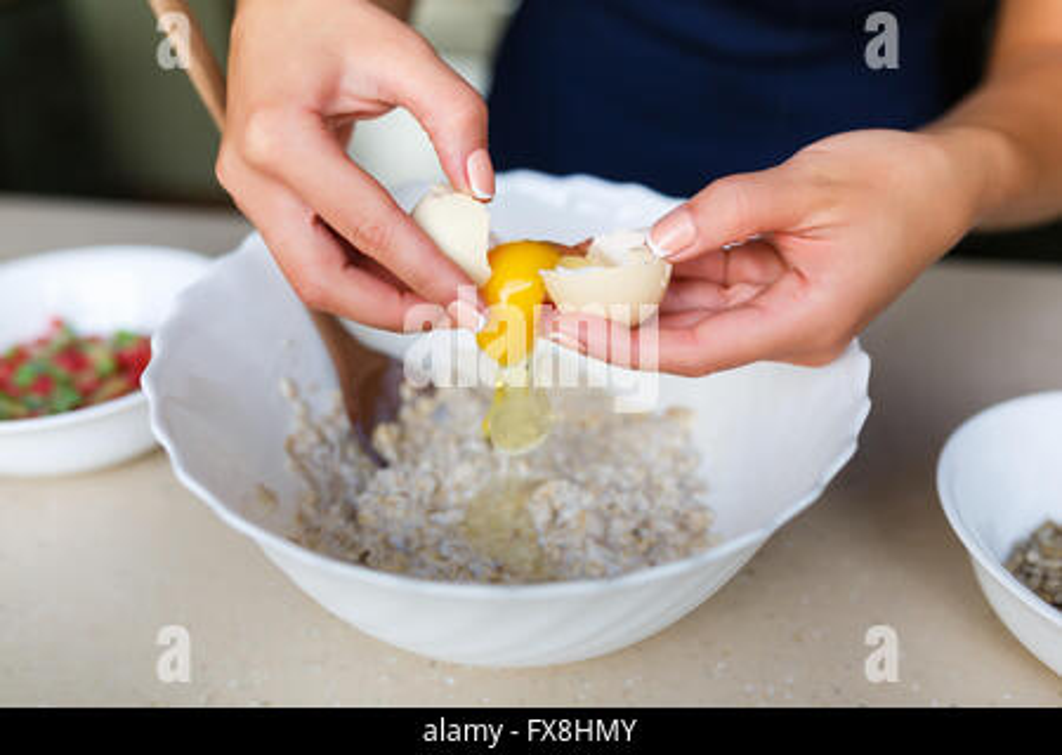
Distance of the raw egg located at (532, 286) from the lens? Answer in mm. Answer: 472
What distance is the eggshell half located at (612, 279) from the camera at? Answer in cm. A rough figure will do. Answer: 45
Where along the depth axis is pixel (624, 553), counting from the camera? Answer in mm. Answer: 496
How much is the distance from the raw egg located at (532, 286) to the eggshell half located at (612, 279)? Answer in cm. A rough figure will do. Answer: 3
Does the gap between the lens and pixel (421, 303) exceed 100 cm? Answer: no
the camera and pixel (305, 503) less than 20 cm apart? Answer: no
